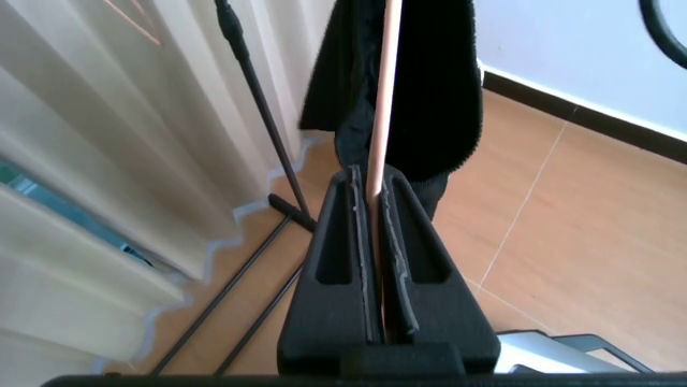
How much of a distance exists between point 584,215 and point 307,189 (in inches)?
39.21

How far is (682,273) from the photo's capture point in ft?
3.485

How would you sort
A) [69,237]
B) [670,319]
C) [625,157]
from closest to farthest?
[69,237], [670,319], [625,157]

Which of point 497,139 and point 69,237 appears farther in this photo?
point 497,139

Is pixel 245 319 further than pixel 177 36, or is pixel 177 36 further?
pixel 245 319

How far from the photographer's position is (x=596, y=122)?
136.7 cm

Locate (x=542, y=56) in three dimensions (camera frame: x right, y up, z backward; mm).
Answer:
(789, 535, -1343)

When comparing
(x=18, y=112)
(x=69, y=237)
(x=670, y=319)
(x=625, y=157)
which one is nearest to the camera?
(x=18, y=112)

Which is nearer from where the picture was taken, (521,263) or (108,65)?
(108,65)

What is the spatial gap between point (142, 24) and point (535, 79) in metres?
1.414

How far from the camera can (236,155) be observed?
1.103m

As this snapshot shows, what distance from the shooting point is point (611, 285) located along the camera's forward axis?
1.068 metres

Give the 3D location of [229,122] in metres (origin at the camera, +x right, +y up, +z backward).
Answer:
(-0.321, 0.214, -1.032)

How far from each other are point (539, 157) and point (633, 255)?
17.68 inches

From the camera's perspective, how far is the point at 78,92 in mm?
679

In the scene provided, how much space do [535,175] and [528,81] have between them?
43.1 cm

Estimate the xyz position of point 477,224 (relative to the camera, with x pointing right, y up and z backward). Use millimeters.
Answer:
(488, -103, -1233)

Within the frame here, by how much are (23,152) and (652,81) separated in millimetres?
1756

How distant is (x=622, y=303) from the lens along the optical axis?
3.402 ft

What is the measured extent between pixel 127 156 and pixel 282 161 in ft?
1.212

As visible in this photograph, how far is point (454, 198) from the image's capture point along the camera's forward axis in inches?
51.11

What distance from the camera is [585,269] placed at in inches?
43.48

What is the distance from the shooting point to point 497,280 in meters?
1.116
